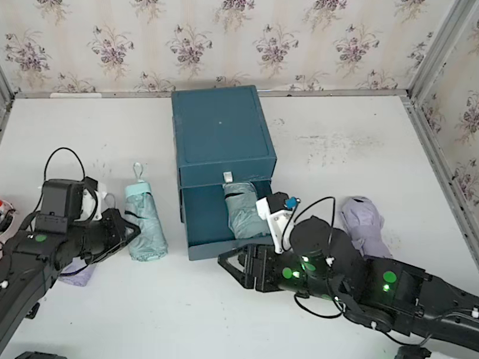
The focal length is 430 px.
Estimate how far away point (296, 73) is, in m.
1.24
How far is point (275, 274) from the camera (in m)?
0.63
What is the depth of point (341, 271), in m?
0.54
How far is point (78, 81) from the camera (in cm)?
123.5
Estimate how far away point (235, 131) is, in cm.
85.5
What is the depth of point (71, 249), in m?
0.64
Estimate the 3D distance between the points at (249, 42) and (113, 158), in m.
0.47
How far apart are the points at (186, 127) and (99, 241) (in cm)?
27.8
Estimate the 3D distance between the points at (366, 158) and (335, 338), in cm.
46.2
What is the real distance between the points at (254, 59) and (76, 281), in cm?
72.3
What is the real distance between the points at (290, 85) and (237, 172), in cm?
52.4
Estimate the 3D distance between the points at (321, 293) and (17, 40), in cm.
95.9
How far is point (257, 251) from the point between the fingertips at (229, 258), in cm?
9.1
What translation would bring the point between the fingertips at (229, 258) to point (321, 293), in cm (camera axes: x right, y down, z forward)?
11.4, 1.1, -13.3
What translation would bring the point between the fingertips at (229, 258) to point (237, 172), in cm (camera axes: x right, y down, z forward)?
2.3, -13.2, 11.6
